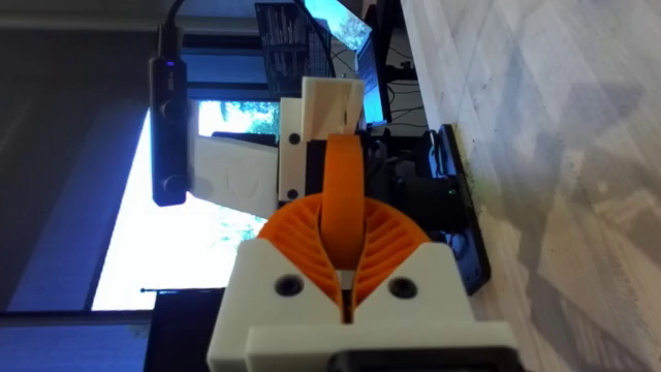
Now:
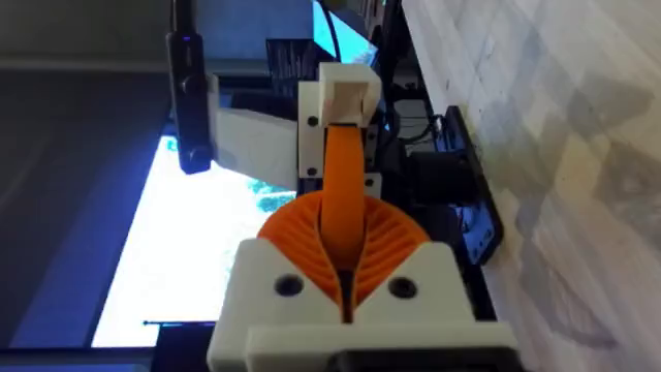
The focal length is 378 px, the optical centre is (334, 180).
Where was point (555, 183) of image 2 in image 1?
[542, 247]
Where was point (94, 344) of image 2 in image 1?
[94, 308]
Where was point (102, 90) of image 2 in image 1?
[85, 50]
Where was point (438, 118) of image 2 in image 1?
[431, 133]
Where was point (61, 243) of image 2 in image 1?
[53, 211]
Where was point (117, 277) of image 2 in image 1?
[112, 245]
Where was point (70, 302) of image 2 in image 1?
[67, 269]
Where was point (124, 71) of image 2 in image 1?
[106, 29]
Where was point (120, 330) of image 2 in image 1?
[118, 295]
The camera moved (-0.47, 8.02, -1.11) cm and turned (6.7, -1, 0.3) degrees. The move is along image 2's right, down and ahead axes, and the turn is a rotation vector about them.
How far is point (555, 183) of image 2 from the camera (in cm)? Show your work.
In image 1: (542, 247)
Lens distortion: small
Corrected for the turn = (542, 247) rotated by (-6.7, 1, -0.3) degrees = (557, 294)
Disparity in y = 294 − 183 = 111 px
Pixels from centre = 294 − 180 = 114 px
Depth = (focal length × move down − pixels from centre × move ahead) / disparity = (378 × 8.02 − 114 × (-1.11)) / 111 = (3031.56 − (-126.54)) / 111 = 3158.1 / 111 = 28.5 cm
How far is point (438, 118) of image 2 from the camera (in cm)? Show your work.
In image 1: (431, 133)
Lens distortion: small
Corrected for the turn = (431, 133) rotated by (-6.7, 1, -0.3) degrees = (437, 177)
Disparity in y = 177 − 118 = 59 px
Pixels from centre = 177 − 180 = -3 px
Depth = (focal length × move down − pixels from centre × move ahead) / disparity = (378 × 8.02 − (-3) × (-1.11)) / 59 = (3031.56 − 3.33) / 59 = 3028.23 / 59 = 51.3 cm
